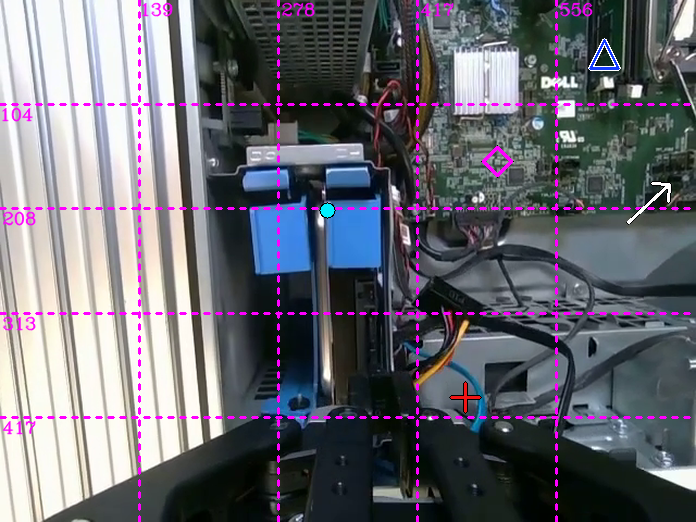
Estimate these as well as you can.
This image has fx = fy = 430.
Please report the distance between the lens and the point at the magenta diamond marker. 11.8 inches.
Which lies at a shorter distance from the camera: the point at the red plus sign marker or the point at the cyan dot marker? The point at the cyan dot marker.
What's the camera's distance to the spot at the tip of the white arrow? 12.1 inches.
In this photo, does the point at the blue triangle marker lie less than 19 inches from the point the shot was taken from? Yes.
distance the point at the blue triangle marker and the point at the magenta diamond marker 3.7 inches.
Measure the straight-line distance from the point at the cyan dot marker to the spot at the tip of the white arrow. 11.1 inches.
